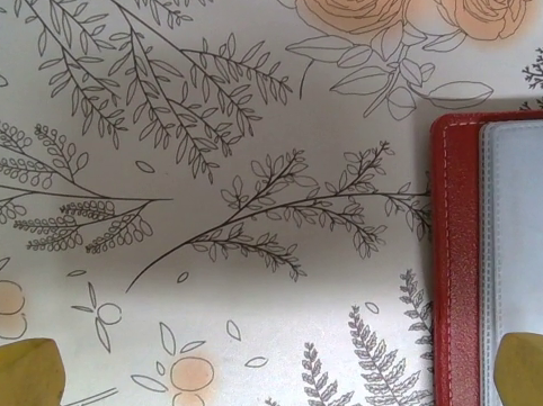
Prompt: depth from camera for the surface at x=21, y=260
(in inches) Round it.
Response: about 5 inches

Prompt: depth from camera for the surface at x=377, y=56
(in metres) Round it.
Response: about 0.13 metres

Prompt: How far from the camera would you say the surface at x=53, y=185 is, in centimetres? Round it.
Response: about 12 centimetres

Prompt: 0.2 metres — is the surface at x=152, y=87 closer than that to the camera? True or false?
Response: true

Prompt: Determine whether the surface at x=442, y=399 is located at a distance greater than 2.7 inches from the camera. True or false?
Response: true

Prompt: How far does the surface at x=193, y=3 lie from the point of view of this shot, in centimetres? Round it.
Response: about 12 centimetres

